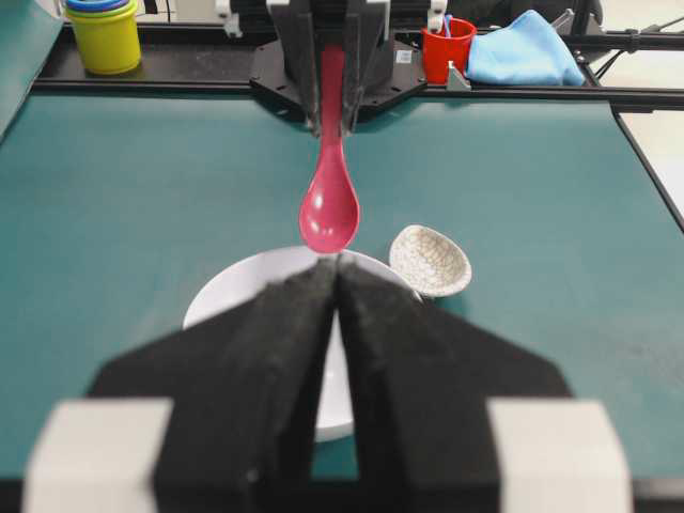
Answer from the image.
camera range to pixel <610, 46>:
34.8 inches.
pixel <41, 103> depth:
27.9 inches.
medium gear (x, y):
Not found.
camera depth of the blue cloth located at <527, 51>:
30.8 inches.
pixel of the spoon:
<329, 208>
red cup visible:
YES.
